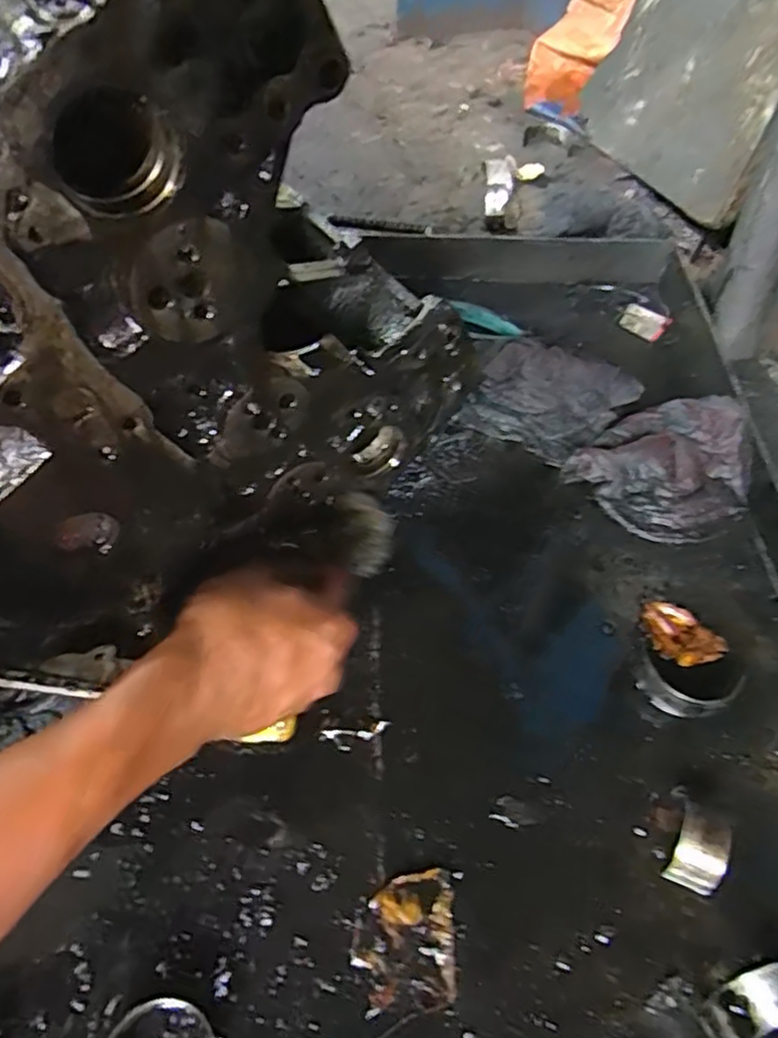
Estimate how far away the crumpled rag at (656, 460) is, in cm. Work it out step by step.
Edges: (561, 470), (750, 470)
Physical size ≈ 16.1 cm
Size in pixels = 750 - 561 = 189 px
Focal length ≈ 680 px
Depth = focal length * physical size / size in pixels = 680 * 16.1 / 189 = 57.9 cm
